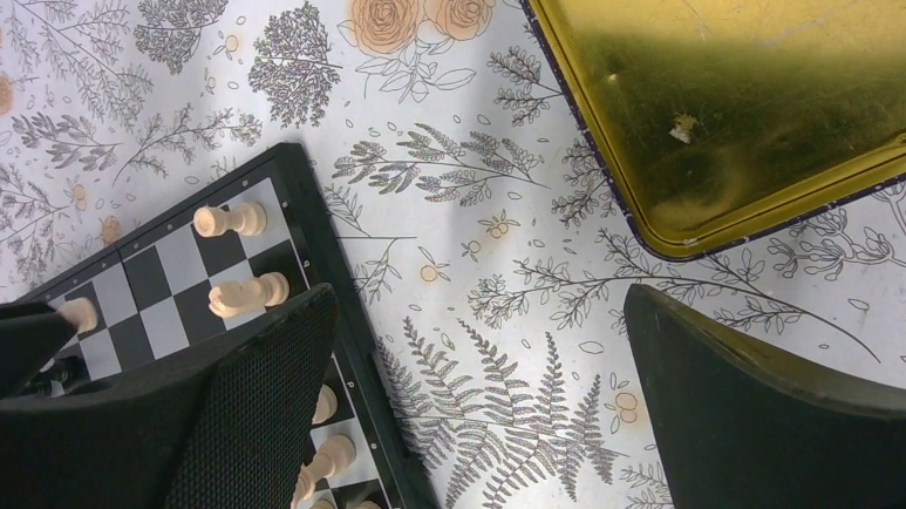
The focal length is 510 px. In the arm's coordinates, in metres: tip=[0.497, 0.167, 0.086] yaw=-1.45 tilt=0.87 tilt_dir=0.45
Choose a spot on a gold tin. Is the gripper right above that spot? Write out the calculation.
Gold tin: pixel (746, 87)
Spot straight below the gripper: (550, 263)
Gap right in the image ≈ 0.076 m
Gap up in the image ≈ 0.069 m
Image right, in the arm's axes = (cos(yaw), sin(yaw)) = (cos(-1.45), sin(-1.45)) = (0.121, -0.993)
Image up, in the arm's axes = (-sin(yaw), cos(yaw)) = (0.993, 0.121)
Move = gap right × image right + gap up × image up = 0.076 × (0.121, -0.993) + 0.069 × (0.993, 0.121) = (0.078, -0.067) m
Target = tip + move = (0.497, 0.167) + (0.078, -0.067) = (0.575, 0.100) m
Distance to move = √(0.078² + (-0.067)²) = 0.103 m
Lined up (within 0.02 m)? 0.103 ≥ 0.02, so no
